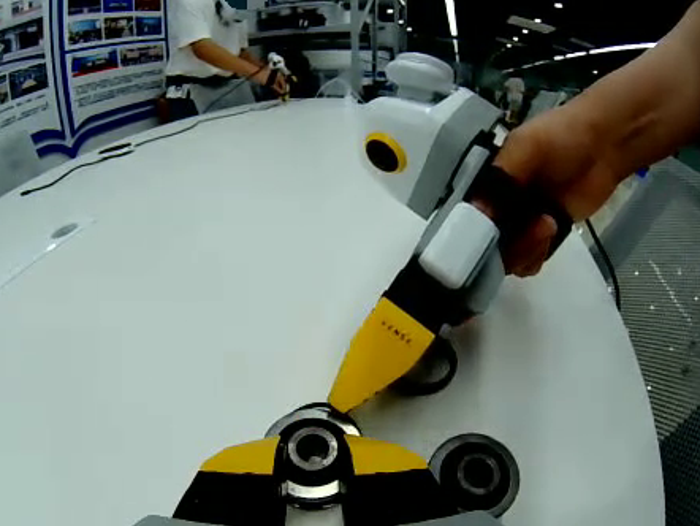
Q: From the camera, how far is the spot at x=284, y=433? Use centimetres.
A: 11.8cm
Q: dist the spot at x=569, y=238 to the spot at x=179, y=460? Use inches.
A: 16.5in
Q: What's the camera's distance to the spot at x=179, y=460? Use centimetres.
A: 11.7cm
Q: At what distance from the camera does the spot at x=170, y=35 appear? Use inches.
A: 75.5in
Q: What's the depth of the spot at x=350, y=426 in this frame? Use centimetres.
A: 12.6cm
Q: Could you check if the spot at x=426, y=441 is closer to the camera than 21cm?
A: yes
